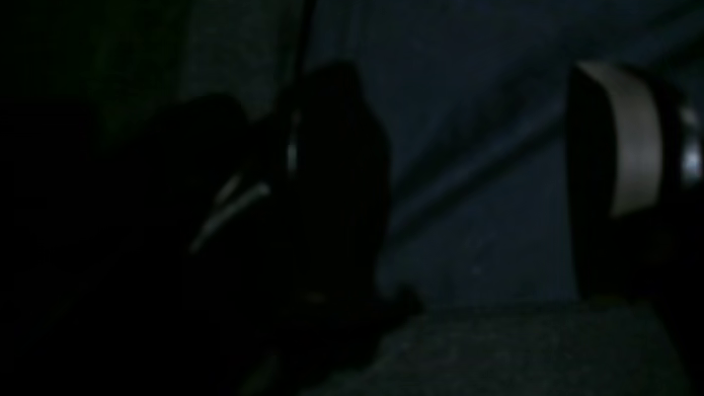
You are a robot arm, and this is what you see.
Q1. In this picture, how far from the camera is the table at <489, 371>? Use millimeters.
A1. 213 millimeters

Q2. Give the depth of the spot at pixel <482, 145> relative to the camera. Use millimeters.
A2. 228 millimeters

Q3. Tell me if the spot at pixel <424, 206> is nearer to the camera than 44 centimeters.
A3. yes

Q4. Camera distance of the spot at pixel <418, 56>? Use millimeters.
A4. 227 millimeters

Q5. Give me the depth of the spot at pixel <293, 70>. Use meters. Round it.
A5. 0.23 meters

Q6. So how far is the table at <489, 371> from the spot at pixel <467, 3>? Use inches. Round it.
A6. 6 inches

